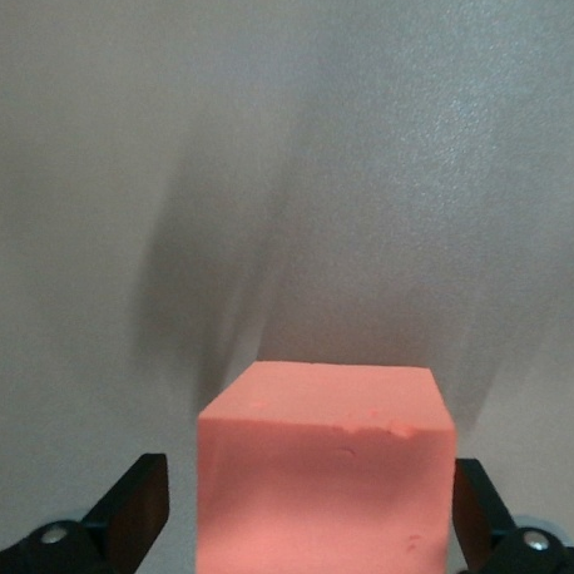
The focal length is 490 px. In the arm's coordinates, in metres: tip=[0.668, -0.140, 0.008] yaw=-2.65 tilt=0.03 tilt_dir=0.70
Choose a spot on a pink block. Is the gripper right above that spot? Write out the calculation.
Pink block: pixel (326, 460)
Going straight down, the gripper lands at: (311, 483)
Gap right in the picture ≈ 0.009 m
Gap up in the picture ≈ 0.029 m
Picture right, in the arm's axes = (cos(yaw), sin(yaw)) = (cos(-2.65), sin(-2.65)) = (-0.882, -0.472)
Picture up, in the arm's axes = (-sin(yaw), cos(yaw)) = (0.472, -0.882)
Move = gap right * picture right + gap up * picture up = 0.009 * (-0.882, -0.472) + 0.029 * (0.472, -0.882) = (0.006, -0.030) m
Target = tip + move = (0.668, -0.140) + (0.006, -0.030) = (0.674, -0.170) m
Distance to move = sqrt(0.006^2 + (-0.030)^2) = 0.031 m
Lined up (within 0.02 m)? 0.031 >= 0.02, so no
